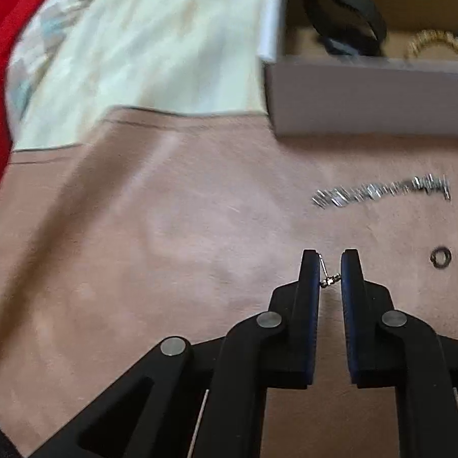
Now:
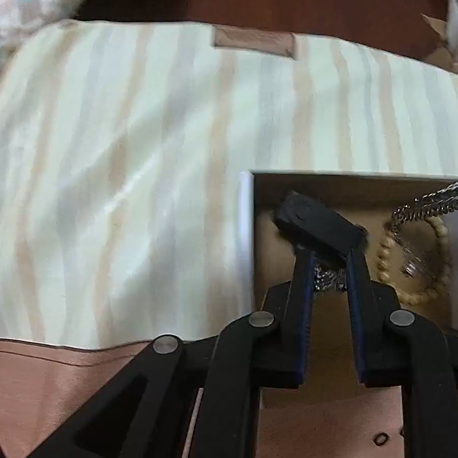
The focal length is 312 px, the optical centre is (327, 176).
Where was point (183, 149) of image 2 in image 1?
out of view
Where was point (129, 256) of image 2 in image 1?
[187, 45]
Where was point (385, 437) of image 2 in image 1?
[445, 253]
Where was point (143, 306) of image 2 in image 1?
[188, 78]
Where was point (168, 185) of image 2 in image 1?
[226, 13]
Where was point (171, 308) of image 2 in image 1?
[213, 81]
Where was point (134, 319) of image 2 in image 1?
[177, 88]
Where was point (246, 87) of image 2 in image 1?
out of view
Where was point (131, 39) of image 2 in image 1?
out of view
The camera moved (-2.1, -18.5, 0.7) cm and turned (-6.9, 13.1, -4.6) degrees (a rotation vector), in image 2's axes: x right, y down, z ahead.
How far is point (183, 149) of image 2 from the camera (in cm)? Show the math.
Match in image 1: out of view, so can't triangulate
Depth by eye ≈ 19.9 cm
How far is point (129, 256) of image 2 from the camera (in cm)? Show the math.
Match in image 1: (187, 45)
Lens distortion: too large to triangulate
Depth by eye ≈ 16.0 cm
